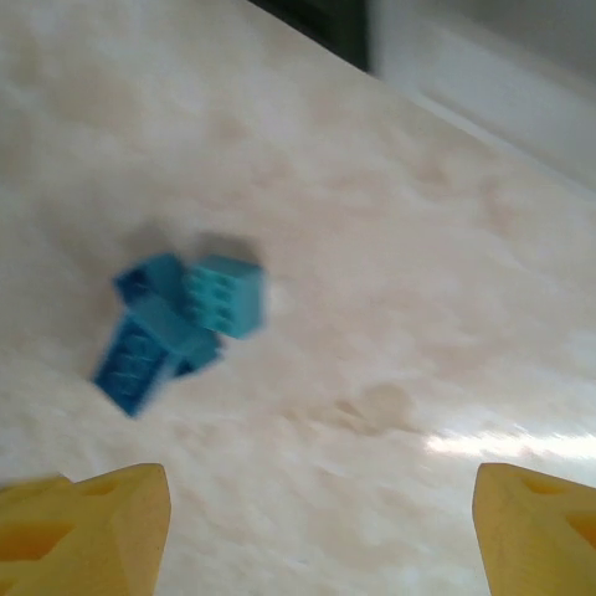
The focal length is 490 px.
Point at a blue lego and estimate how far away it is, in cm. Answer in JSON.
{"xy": [225, 286], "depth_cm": 22.3}
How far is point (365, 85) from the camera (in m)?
0.18
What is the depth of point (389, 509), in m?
0.24
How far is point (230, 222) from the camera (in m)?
0.24
